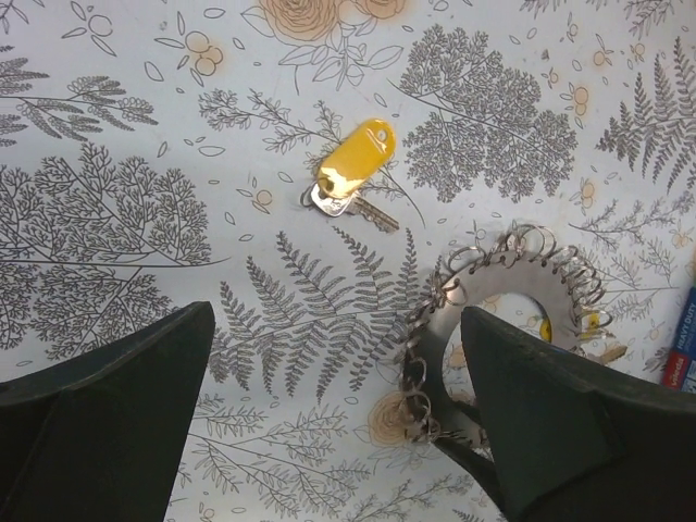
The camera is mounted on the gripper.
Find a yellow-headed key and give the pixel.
(x=353, y=163)
